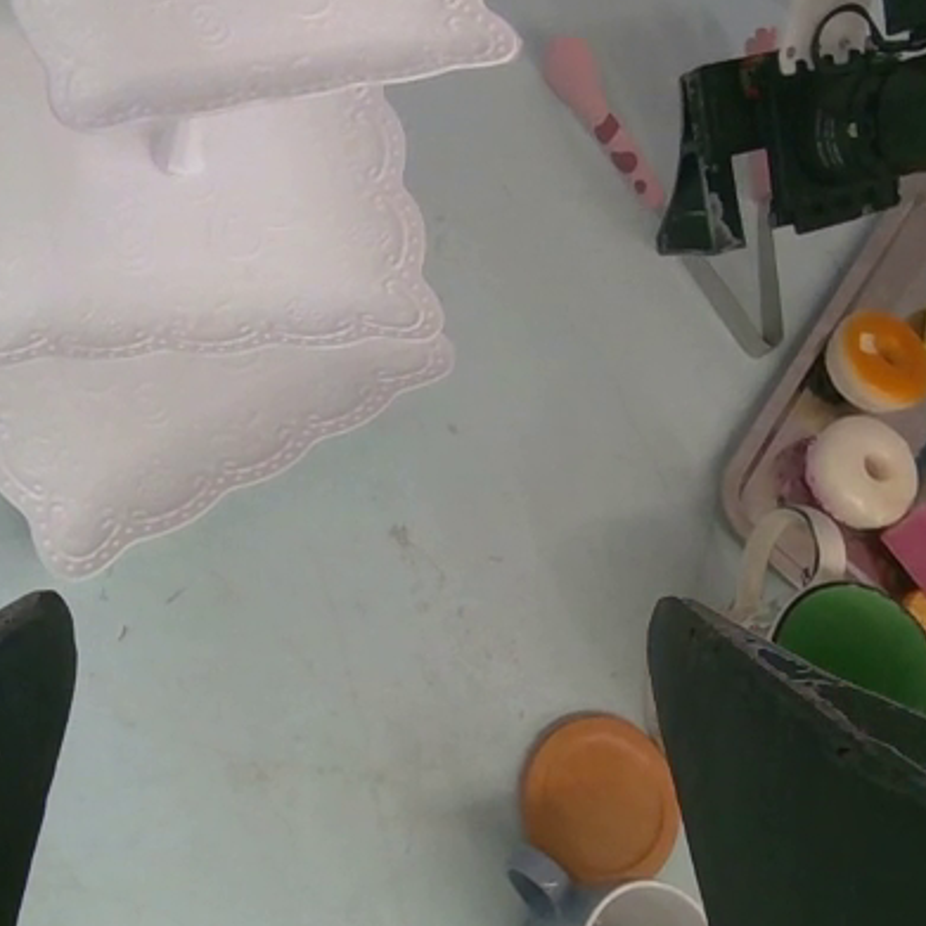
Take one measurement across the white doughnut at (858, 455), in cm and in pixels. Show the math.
True size: about 6.8 cm
Opposite edges: (822, 432), (904, 514)
Apparent size = sqrt((904 - 822)^2 + (514 - 432)^2) = 116 px
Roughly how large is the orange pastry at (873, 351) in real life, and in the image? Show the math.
True size: about 6.7 cm
Opposite edges: (860, 310), (893, 411)
Apparent size = sqrt((893 - 860)^2 + (411 - 310)^2) = 106 px
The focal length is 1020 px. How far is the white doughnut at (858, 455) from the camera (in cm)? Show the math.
Depth = focal length * true size / apparent size = 1020 * 6.8 / 116 = 59.8 cm
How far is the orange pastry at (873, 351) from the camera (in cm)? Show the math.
Depth = focal length * true size / apparent size = 1020 * 6.7 / 106 = 64.5 cm
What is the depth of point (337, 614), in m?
0.525
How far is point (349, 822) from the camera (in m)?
0.498
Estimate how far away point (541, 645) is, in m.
0.550
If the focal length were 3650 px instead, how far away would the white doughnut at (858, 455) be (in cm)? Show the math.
Depth = focal length * true size / apparent size = 3650 * 6.8 / 116 = 214.0 cm
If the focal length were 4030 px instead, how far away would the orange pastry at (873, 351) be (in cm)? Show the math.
Depth = focal length * true size / apparent size = 4030 * 6.7 / 106 = 254.7 cm
